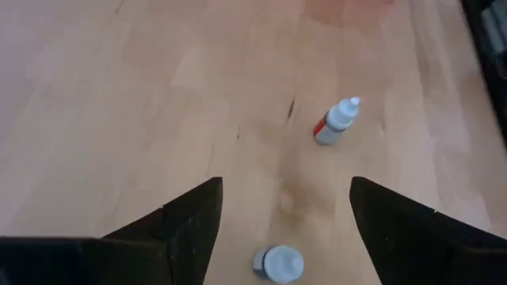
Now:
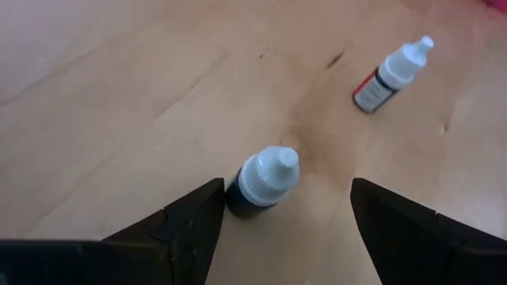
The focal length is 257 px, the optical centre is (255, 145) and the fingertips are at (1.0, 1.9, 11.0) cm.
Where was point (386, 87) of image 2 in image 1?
[337, 130]
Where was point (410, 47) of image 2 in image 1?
[344, 105]
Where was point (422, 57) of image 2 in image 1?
[354, 110]
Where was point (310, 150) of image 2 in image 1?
[300, 197]
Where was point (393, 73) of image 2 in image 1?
[338, 122]
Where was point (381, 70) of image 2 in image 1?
[329, 120]
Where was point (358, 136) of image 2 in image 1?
[328, 168]
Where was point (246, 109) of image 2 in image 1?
[247, 187]
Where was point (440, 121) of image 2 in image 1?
[378, 122]
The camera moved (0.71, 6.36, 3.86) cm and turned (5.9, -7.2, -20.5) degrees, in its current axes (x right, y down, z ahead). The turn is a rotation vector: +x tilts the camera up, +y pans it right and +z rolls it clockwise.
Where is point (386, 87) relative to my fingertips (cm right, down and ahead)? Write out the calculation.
Same point in image 1: (337, 130)
Lens distortion: small
Without the rotation = (337, 130) rotated by (-5.9, 7.2, 20.5) degrees = (369, 193)
Disparity in y = 193 - 87 = 106 px
Pixels from centre = 193 - 145 = 48 px
Depth = (focal length × move down - pixels from centre × move ahead) / disparity = (257 × 6.36 - 48 × 3.86) / 106 = (1634.52 - 185.28) / 106 = 1449.24 / 106 = 13.7 cm
Right of the camera = (x - centre x) × depth / focal length = (386 - 255) × 13.7 / 257 = 7.0 cm
Down from the camera = (y - centre y) × depth / focal length = (87 - 145) × 13.7 / 257 = -3.1 cm
Offset = (right, down, depth) - fingertips = (7.0, -3.1, 13.7) - (1.0, 1.9, 11.0) = (6.0, -5.0, 2.7) cm
Between the fingers? no
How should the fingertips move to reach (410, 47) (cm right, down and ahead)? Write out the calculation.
Same point in image 1: (344, 105)
Lens distortion: small
Without the rotation = (344, 105) rotated by (-5.9, 7.2, 20.5) degrees = (385, 171)
Disparity in y = 171 - 47 = 124 px
Pixels from centre = 171 - 145 = 26 px
Depth = (focal length × move down - pixels from centre × move ahead) / disparity = (257 × 6.36 - 26 × 3.86) / 124 = (1634.52 - 100.36) / 124 = 1534.16 / 124 = 12.4 cm
Right of the camera = (x - centre x) × depth / focal length = (410 - 255) × 12.4 / 257 = 7.5 cm
Down from the camera = (y - centre y) × depth / focal length = (47 - 145) × 12.4 / 257 = -4.7 cm
Offset = (right, down, depth) - fingertips = (7.5, -4.7, 12.4) - (1.0, 1.9, 11.0) = (6.5, -6.6, 1.4) cm
Between the fingers? no
